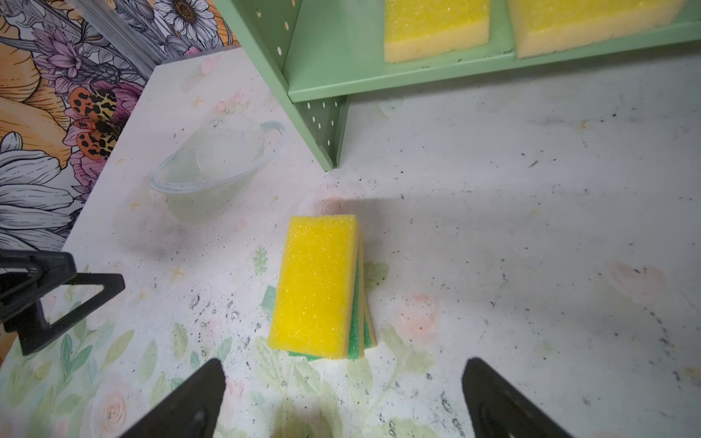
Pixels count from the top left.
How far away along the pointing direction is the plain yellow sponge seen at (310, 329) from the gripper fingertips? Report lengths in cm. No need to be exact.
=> ~9 centimetres
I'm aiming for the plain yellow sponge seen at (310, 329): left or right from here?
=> left
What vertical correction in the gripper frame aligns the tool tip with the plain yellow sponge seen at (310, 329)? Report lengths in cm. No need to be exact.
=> down: 7 centimetres
